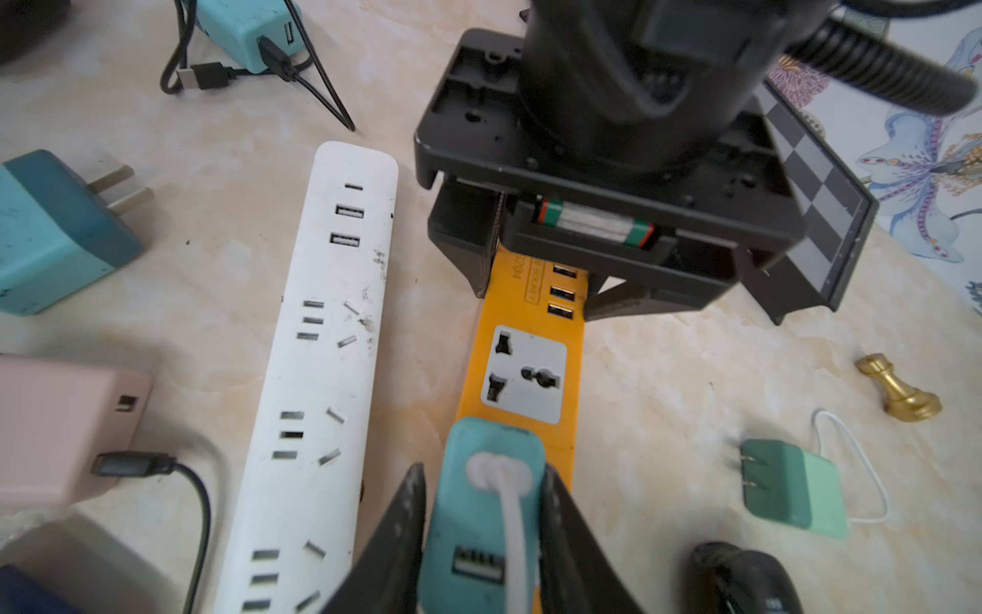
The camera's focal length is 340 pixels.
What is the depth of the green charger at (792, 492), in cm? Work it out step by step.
Real size ≈ 4.2 cm
Edges: (784, 524), (805, 450)
Size in pixels = √((805 − 784)² + (524 − 450)²) = 77 px
Depth = focal length × real size / size in pixels = 340 × 4.2 / 77 = 18.5 cm
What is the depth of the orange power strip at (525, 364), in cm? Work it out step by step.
Real size ≈ 5.3 cm
Edges: (471, 352), (580, 378)
Size in pixels = √((580 − 471)² + (378 − 352)²) = 112 px
Depth = focal length × real size / size in pixels = 340 × 5.3 / 112 = 16.1 cm
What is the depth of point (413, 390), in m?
0.170
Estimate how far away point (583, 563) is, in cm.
6.5
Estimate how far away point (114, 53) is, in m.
0.175
